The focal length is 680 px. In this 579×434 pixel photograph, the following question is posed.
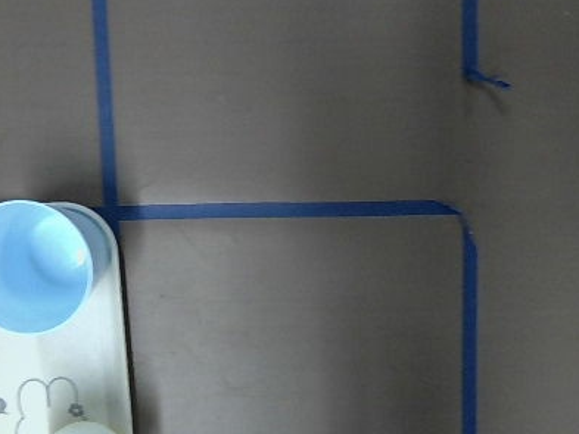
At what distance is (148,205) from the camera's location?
0.457 m

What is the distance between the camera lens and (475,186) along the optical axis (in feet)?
1.515

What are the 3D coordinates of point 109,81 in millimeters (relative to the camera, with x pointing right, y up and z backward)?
(-119, 90, -450)

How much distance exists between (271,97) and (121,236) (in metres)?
0.137

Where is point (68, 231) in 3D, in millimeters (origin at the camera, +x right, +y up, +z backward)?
(-149, -10, -453)

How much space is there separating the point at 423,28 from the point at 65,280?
0.290 m

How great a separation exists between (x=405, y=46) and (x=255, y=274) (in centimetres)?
17.9

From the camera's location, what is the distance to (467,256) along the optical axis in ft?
1.525

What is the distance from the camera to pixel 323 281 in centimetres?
46.3

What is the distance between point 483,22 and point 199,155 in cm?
20.3

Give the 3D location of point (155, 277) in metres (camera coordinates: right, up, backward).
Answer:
(-0.092, -0.041, -0.461)

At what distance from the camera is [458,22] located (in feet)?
1.490

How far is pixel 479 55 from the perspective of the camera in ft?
1.496

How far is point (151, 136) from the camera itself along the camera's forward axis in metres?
0.453

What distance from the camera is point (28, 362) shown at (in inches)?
18.16

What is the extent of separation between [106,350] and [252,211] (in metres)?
0.140

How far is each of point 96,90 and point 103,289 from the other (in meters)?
0.133

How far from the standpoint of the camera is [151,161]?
45.5cm
